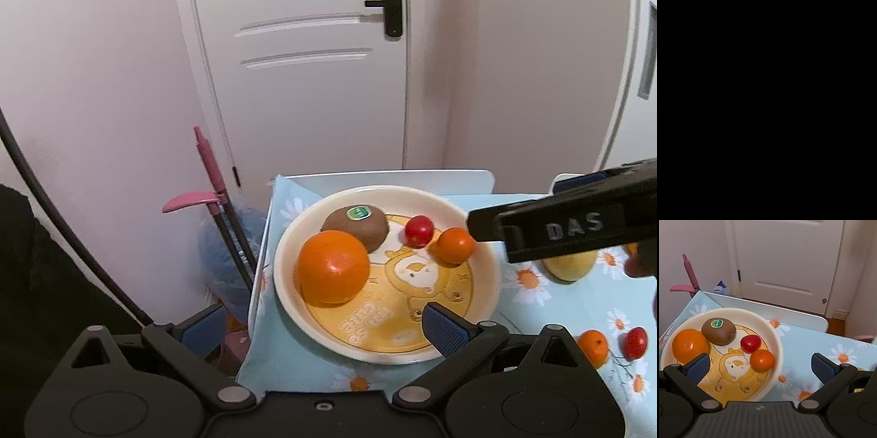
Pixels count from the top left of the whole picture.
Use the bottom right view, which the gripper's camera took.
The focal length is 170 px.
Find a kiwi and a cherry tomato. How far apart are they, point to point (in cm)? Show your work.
Kiwi: pixel (719, 332), depth ≈ 27.5 cm
Cherry tomato: pixel (750, 343), depth ≈ 26.9 cm
Offset across the image ≈ 5.5 cm
Depth offset = 27.5 − 26.9 = 0.6 cm
Straight-line distance = √(offset across the image² + depth offset²) = √(5.5² + 0.6²) = 5.5 cm
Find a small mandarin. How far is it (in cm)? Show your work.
Location: (762, 360)
Opposite edges: (750, 366), (772, 355)
Size in pixels = √((772 − 750)² + (366 − 355)²) = 25 px
Real size ≈ 3.7 cm
Depth = focal length × real size ÷ size in pixels = 170 × 3.7 ÷ 25 = 25.2 cm
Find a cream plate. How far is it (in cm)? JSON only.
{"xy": [777, 343], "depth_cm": 26.0}
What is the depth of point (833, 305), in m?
1.27
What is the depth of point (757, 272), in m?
1.33
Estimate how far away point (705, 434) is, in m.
0.04
